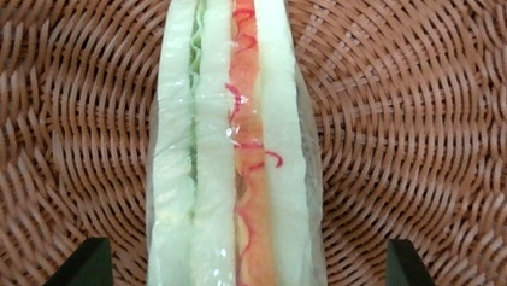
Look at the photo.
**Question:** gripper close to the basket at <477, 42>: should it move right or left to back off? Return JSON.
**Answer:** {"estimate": "left"}

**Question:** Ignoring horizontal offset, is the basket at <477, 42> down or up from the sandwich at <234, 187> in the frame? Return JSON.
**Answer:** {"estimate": "up"}

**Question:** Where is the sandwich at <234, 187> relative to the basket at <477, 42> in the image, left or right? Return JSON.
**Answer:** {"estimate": "left"}

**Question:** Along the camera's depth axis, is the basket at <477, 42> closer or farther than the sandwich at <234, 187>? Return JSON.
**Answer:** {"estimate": "farther"}

